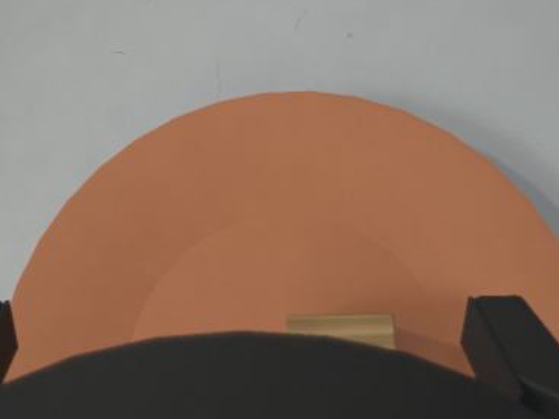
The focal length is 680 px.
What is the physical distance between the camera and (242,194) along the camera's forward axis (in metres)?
0.285

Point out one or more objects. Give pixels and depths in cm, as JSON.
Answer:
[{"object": "plate", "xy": [293, 235], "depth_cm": 28.0}]

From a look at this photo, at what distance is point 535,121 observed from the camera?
0.281 meters

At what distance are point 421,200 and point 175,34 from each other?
14.5 cm

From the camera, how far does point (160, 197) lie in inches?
11.23

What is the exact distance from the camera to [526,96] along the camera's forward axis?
28.5 cm

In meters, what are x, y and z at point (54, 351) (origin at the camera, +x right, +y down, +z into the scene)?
(-0.091, 0.057, 0.271)

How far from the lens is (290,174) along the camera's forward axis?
0.282 metres

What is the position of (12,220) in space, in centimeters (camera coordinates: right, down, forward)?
(-12.3, 0.5, 30.9)

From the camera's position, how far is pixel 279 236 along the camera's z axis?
0.281 meters

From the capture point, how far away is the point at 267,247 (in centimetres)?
28.0

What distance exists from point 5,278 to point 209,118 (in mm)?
118

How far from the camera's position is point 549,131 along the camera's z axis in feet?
0.915
